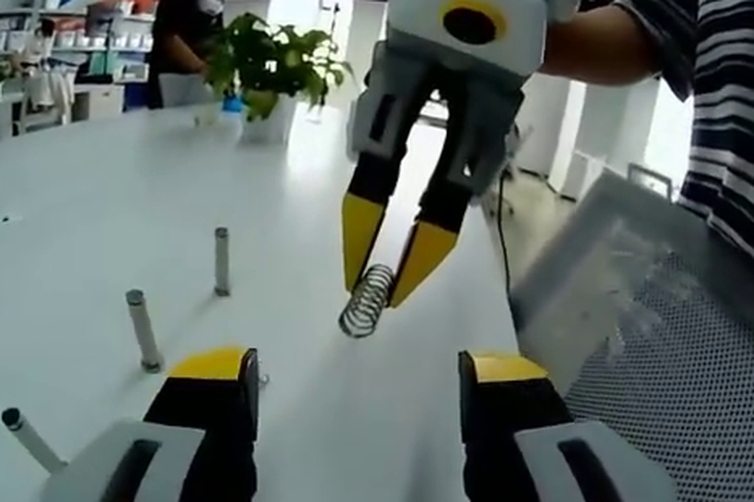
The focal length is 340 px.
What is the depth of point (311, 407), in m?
0.185
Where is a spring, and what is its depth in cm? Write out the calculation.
Pixel: (360, 318)
Edge pixels: (350, 336), (385, 266)
Apparent size = sqrt((385 - 350)^2 + (336 - 266)^2) = 78 px
True size: about 3.8 cm
Distance from the camera = focal length * true size / apparent size = 340 * 3.8 / 78 = 16.6 cm
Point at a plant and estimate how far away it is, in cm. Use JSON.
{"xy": [271, 62], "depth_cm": 74.1}
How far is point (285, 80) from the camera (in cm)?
74.5
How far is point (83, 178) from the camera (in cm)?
45.4
